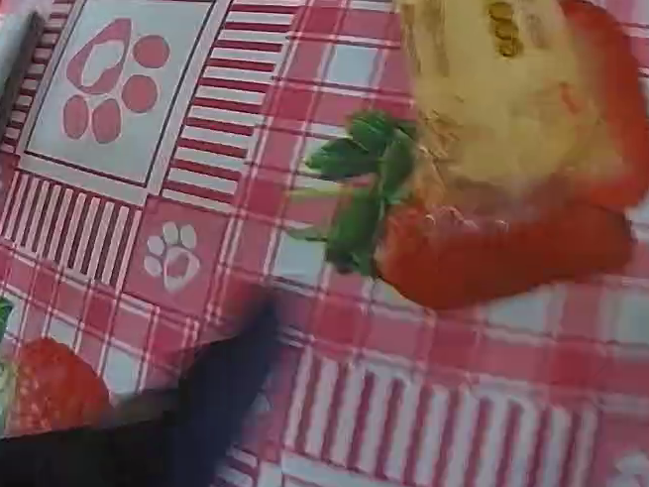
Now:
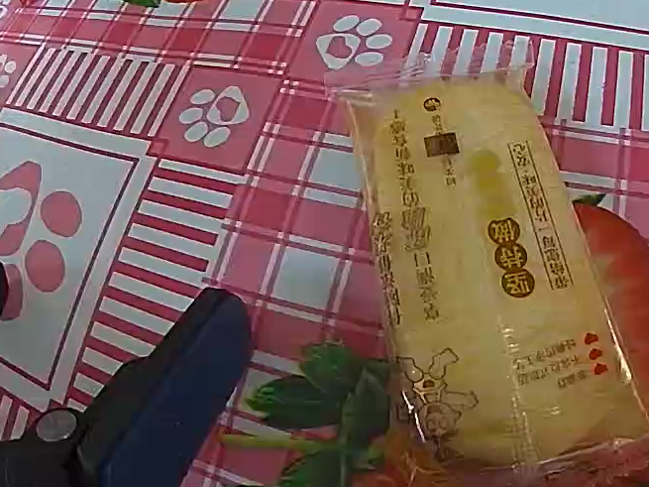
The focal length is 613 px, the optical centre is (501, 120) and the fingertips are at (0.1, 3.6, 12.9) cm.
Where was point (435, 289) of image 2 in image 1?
[446, 55]
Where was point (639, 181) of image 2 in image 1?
out of view
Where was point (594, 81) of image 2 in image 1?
out of view
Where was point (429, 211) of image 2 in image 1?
[442, 1]
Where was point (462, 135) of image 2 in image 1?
out of view
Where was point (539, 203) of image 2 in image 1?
out of view
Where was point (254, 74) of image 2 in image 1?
out of view
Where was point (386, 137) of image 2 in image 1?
out of view
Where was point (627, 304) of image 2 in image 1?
[599, 68]
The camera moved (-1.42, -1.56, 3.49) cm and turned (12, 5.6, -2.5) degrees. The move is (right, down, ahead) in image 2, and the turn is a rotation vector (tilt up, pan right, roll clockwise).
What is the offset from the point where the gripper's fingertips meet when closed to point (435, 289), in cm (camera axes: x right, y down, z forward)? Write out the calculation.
Match in image 1: (446, 55)
Lens distortion: small
Corrected for the turn = (446, 55) rotated by (-12, -5.6, 2.5) degrees = (385, 180)
Shift in y = 180 - 289 = -109 px
Pixels from centre = 180 - 120 = 60 px
Depth = (focal length × move down - pixels from centre × move ahead) / shift = (613 × (-1.56) - 60 × 3.49) / (-109) = (-956.28 - 209.4) / (-109) = -1165.68 / (-109) = 10.7 cm
Right of the camera = (x - centre x) × depth / focal length = (435 - 501) × 10.7 / 613 = -1.2 cm
Down from the camera = (y - centre y) × depth / focal length = (289 - 120) × 10.7 / 613 = 2.9 cm
Offset = (right, down, depth) - fingertips = (-1.2, 2.9, 10.7) - (0.1, 3.6, 12.9) = (-1.3, -0.7, -2.2) cm
Would closing now pinch that exact spot? maybe
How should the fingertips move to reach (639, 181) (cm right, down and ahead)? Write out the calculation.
Match in image 1: out of view, so can't triangulate
Depth ≈ 12.8 cm
Right of the camera = (x - centre x) × depth / focal length = (639 - 501) × 12.8 / 613 = 2.9 cm
Down from the camera = (y - centre y) × depth / focal length = (181 - 120) × 12.8 / 613 = 1.3 cm
Offset = (right, down, depth) - fingertips = (2.9, 1.3, 12.8) - (0.1, 3.6, 12.9) = (2.8, -2.3, -0.1) cm
Would closing now pinch that exact spot? no
